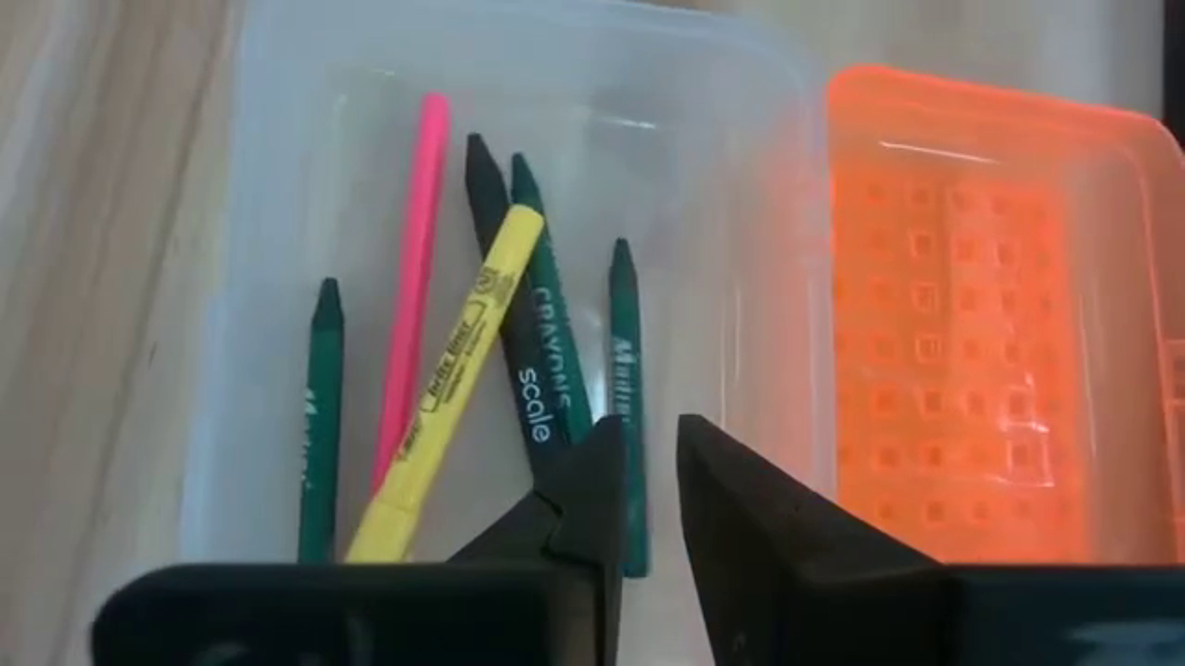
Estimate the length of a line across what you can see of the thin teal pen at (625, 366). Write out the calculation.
Actual span ≈ 9.1 cm
Opposite edges: (621, 239), (633, 575)
Span in pixels = √((633 − 621)² + (575 − 239)²) = 336 px
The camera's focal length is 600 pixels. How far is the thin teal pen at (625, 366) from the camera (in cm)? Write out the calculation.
Distance = focal length × actual span / span in pixels = 600 × 9.1 / 336 = 16.2 cm
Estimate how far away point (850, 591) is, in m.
0.049
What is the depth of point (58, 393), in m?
0.137
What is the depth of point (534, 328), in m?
0.154
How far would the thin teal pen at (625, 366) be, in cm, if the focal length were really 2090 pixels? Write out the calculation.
Distance = focal length × actual span / span in pixels = 2090 × 9.1 / 336 = 56.6 cm
